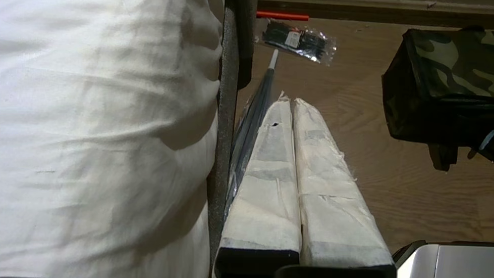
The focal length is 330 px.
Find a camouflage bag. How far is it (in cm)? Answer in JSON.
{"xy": [476, 81], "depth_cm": 66.9}
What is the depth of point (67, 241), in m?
0.18
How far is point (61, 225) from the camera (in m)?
0.18
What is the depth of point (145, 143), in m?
0.23
